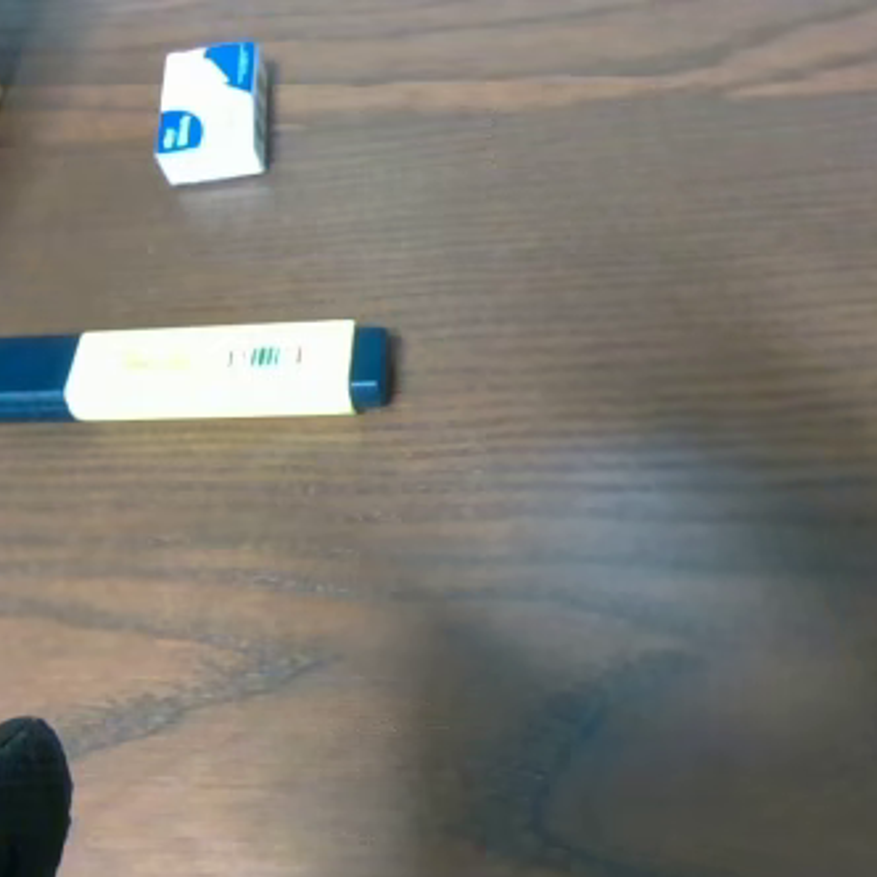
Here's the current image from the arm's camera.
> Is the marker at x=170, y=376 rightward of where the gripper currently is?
nope
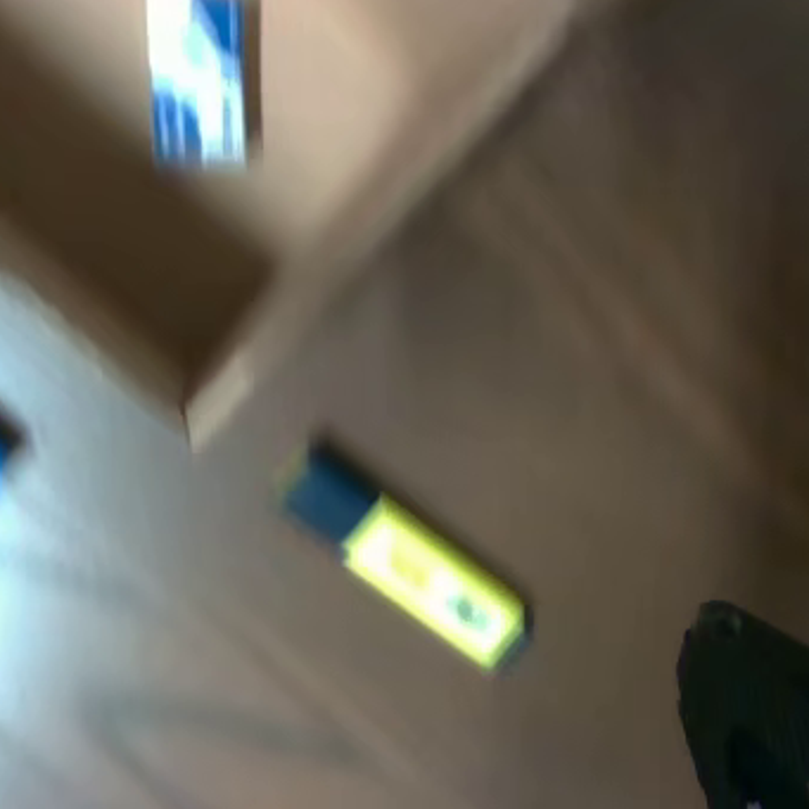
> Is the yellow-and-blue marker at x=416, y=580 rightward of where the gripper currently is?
yep
